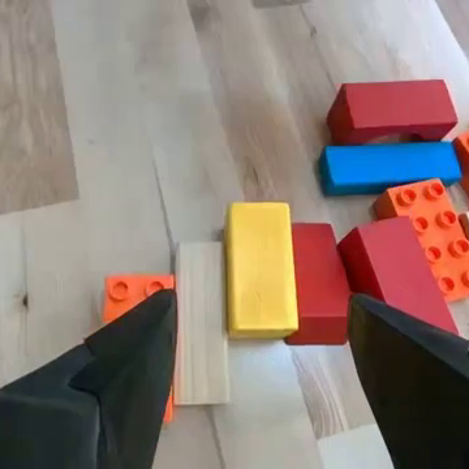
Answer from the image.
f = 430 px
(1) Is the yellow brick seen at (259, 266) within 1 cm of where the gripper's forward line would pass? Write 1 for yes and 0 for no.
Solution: 0
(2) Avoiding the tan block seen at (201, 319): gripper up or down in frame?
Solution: up
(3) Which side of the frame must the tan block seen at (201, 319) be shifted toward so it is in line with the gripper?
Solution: right
